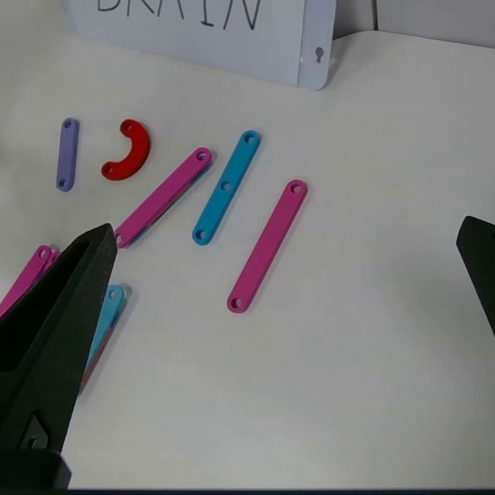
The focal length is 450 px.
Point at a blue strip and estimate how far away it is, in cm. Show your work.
Pixel: (247, 145)
Endpoints: (198, 243), (255, 131)
Apparent span = sqrt((255 - 198)**2 + (243 - 131)**2) = 126 px
Real span ~ 12.0 cm
Depth = focal length * real span / apparent span = 450 * 12.0 / 126 = 42.9 cm
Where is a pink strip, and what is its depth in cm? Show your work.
Pixel: (293, 194)
Endpoints: (233, 312), (301, 181)
Apparent span = sqrt((301 - 233)**2 + (312 - 181)**2) = 148 px
Real span ~ 13.0 cm
Depth = focal length * real span / apparent span = 450 * 13.0 / 148 = 39.5 cm
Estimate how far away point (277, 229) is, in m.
0.39
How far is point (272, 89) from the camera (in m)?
0.44
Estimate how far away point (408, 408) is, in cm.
32.9
